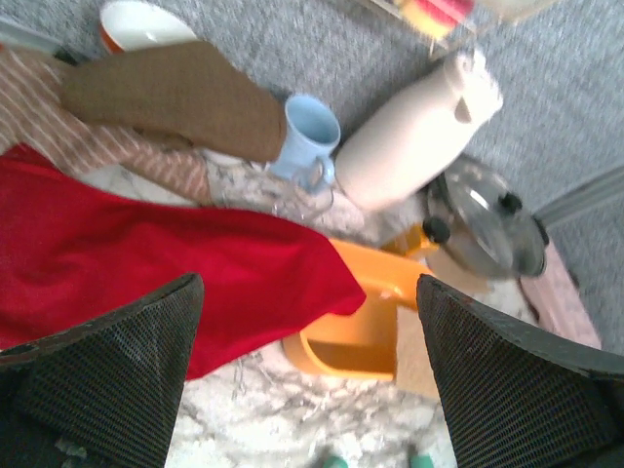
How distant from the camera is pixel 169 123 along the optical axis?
0.390 metres

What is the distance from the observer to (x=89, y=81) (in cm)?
36.5

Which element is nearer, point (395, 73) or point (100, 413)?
point (100, 413)

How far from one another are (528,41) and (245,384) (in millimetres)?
611

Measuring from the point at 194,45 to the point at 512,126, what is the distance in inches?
22.69

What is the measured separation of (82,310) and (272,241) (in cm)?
19.5

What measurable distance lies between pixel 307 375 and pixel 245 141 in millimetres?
287

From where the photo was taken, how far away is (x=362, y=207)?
63.6 cm

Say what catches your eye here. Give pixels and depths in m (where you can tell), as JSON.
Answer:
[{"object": "blue mug", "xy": [306, 132]}, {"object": "white thermos jug", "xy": [409, 146], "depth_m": 0.528}, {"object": "red cloth", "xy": [146, 253], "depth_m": 0.379}, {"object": "glass lid", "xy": [483, 219]}, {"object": "basket", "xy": [367, 323], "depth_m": 0.527}]

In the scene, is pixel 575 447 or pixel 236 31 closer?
pixel 575 447

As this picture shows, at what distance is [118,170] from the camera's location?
43.6 cm

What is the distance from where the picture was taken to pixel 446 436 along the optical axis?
0.520 metres

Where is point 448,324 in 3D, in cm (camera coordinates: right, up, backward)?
(4.0, -2.6, -11.2)

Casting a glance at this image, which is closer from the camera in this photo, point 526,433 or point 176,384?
point 526,433

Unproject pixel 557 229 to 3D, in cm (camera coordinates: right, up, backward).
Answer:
(60.6, 1.4, -93.4)

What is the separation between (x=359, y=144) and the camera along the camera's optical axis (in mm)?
588

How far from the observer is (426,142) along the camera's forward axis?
0.517 metres

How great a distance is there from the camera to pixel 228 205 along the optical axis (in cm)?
49.8
